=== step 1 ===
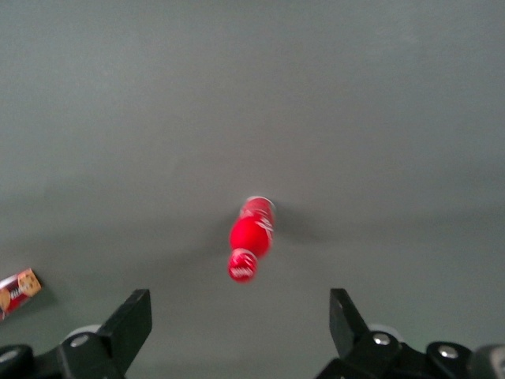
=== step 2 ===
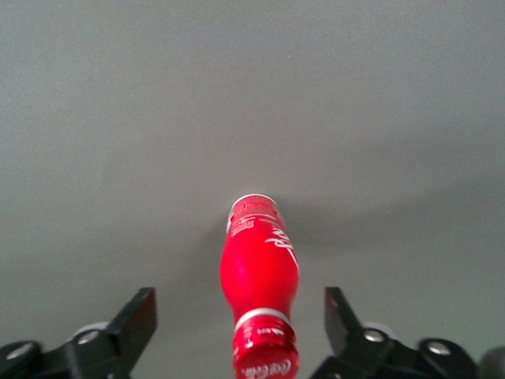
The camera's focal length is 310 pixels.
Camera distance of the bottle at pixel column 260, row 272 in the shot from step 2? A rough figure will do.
From the lens, the bottle at pixel column 260, row 272 in the shot from step 2 is about 0.17 meters away.
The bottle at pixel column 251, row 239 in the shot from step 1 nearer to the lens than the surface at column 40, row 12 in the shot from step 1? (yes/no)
yes
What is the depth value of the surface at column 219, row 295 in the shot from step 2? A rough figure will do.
The depth of the surface at column 219, row 295 in the shot from step 2 is 0.32 meters.
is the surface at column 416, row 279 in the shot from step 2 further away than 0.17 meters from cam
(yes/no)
yes
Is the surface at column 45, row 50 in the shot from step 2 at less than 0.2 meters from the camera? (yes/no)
no
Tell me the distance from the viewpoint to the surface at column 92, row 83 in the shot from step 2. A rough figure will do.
The range from the camera to the surface at column 92, row 83 in the shot from step 2 is 0.27 meters.
